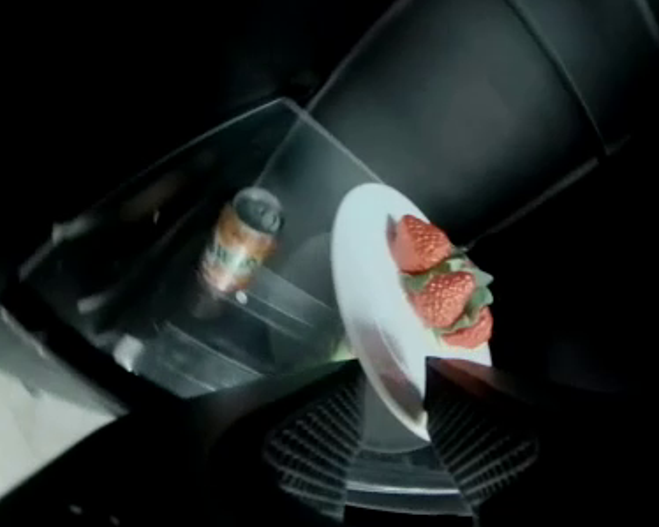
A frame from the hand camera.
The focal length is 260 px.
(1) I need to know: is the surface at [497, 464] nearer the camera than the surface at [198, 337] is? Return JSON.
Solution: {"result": true}
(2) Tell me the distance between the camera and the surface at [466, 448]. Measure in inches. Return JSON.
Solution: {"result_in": 2.9}
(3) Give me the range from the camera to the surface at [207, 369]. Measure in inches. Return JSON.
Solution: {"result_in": 11.6}
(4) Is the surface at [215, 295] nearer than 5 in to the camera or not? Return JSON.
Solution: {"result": false}
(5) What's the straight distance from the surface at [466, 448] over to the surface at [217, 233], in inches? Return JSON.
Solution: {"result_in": 9.8}
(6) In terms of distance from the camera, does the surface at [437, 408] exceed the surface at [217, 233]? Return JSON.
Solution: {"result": false}
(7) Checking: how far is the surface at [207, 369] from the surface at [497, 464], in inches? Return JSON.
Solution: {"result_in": 12.0}
